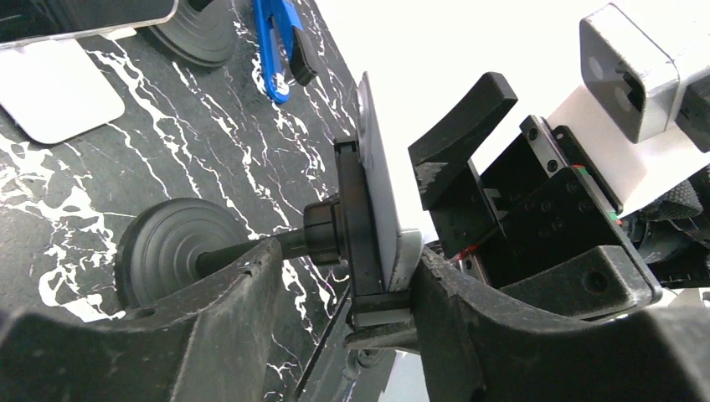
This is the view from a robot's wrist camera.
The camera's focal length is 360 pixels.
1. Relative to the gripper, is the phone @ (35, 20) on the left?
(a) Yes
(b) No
(a)
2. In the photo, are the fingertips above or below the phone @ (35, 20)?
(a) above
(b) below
(b)
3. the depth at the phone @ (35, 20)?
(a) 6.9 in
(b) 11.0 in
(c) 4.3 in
(a)
